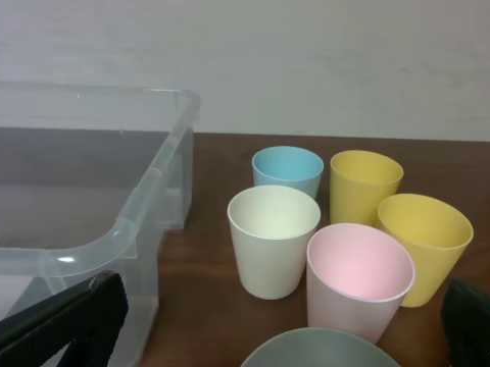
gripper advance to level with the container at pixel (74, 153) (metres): 0.294
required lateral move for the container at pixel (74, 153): left
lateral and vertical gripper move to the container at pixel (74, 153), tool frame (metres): left by 0.244; down by 0.059
